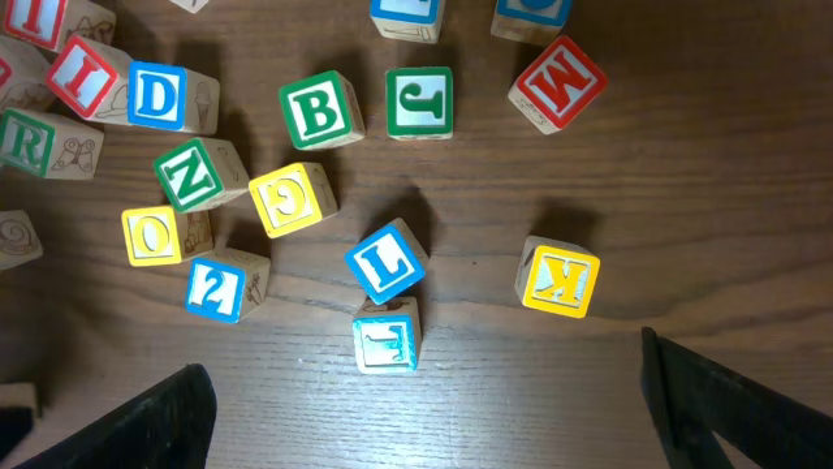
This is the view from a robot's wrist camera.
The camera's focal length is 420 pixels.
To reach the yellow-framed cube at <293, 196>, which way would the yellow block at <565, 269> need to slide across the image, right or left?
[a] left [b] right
[a] left
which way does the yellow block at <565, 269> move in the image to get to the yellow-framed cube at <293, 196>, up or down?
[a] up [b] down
[a] up
